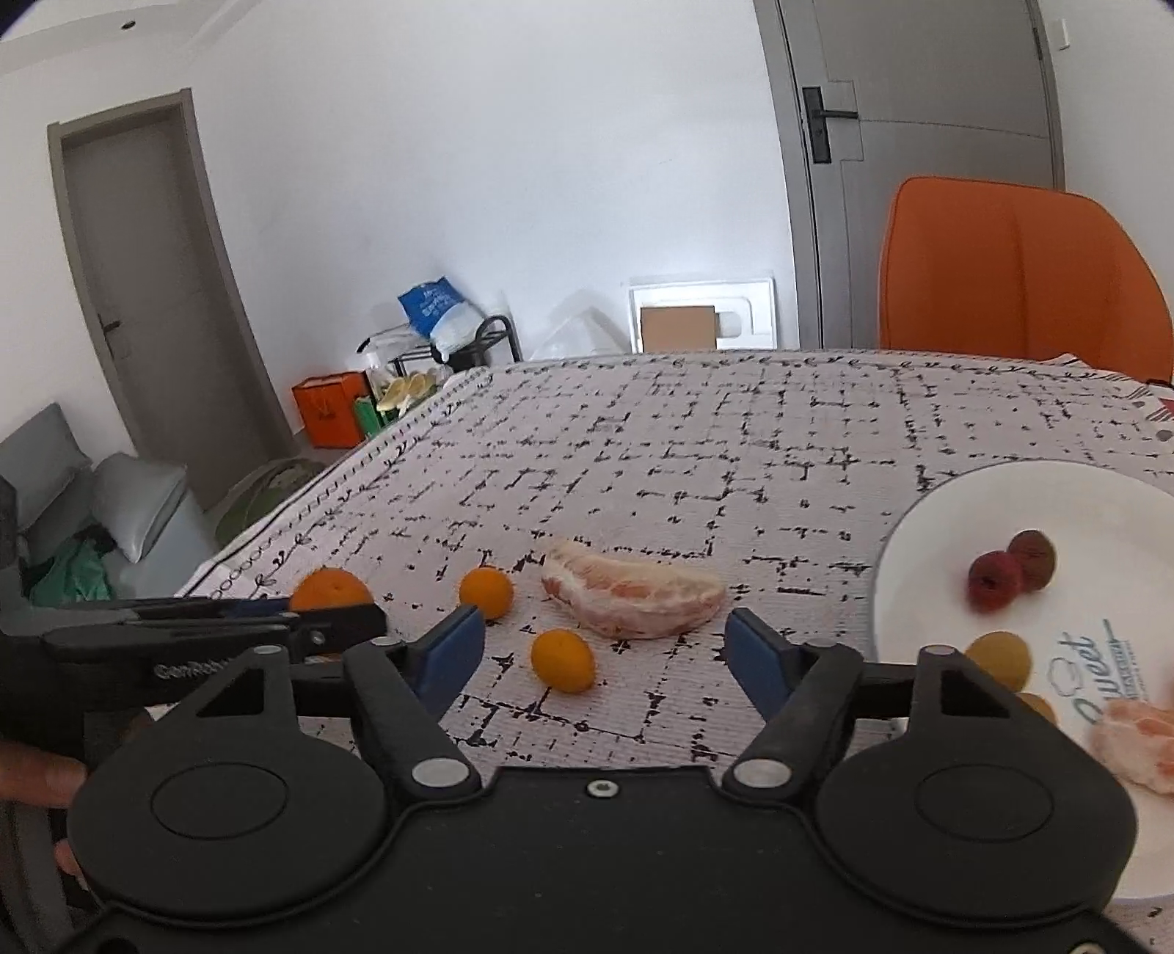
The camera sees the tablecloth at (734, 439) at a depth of 13 inches.
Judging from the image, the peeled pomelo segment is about 3 inches long.
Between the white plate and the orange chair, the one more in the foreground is the white plate.
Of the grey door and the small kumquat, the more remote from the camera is the grey door.
